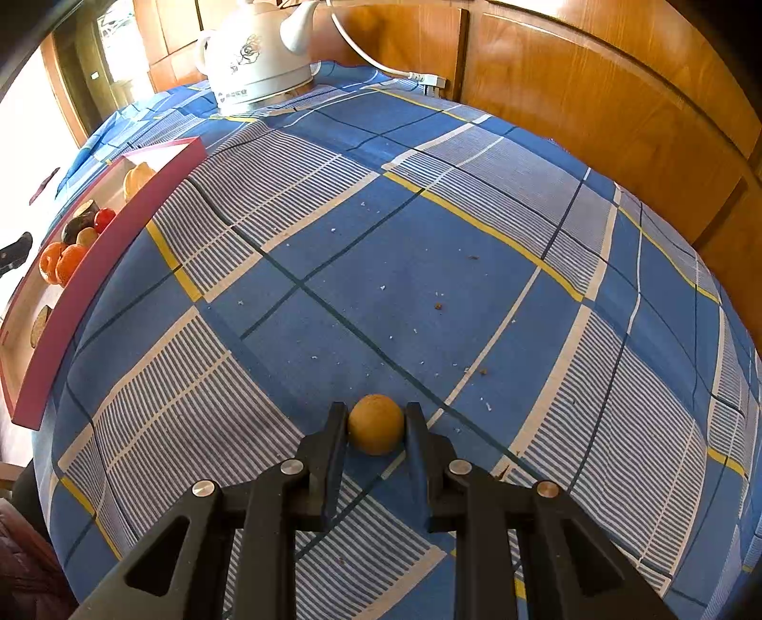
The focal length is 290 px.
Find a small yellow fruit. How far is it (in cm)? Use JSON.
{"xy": [376, 420], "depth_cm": 10.7}
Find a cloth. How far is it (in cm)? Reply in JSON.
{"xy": [369, 235], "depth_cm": 17.1}
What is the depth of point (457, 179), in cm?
19.7
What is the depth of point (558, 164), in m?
0.219
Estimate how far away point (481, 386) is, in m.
0.131
